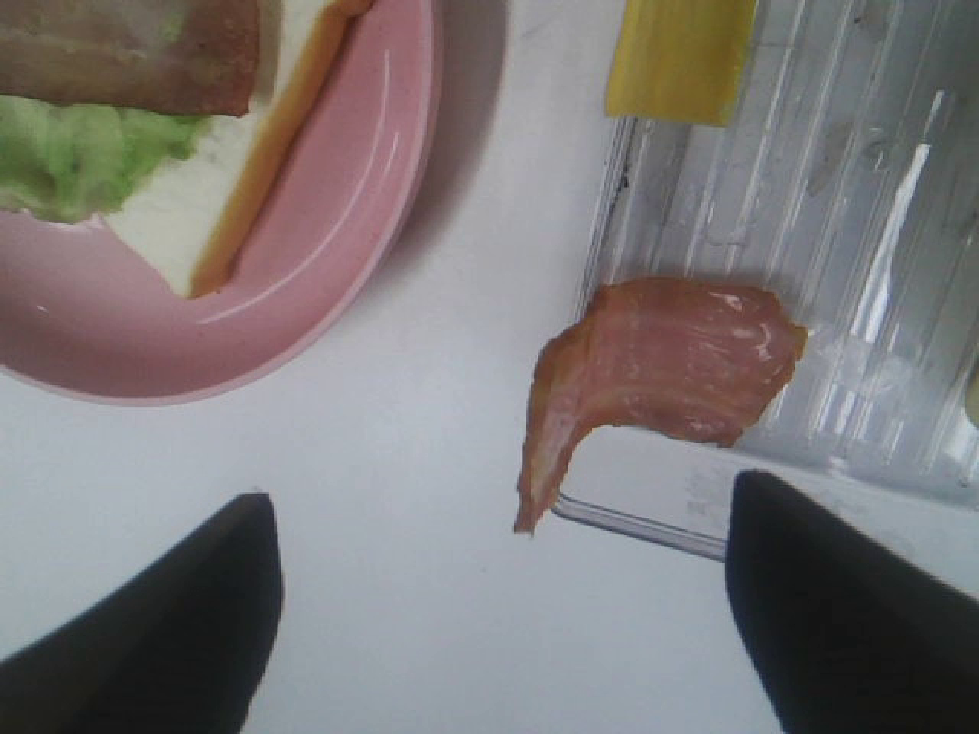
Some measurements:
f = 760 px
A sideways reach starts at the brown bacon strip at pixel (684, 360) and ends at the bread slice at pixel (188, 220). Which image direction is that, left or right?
Left.
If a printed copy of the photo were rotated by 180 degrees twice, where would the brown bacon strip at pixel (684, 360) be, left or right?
Right.
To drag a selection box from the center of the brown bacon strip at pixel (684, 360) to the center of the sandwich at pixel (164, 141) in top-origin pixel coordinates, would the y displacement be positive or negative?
Negative.
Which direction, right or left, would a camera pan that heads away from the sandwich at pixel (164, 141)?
Right.
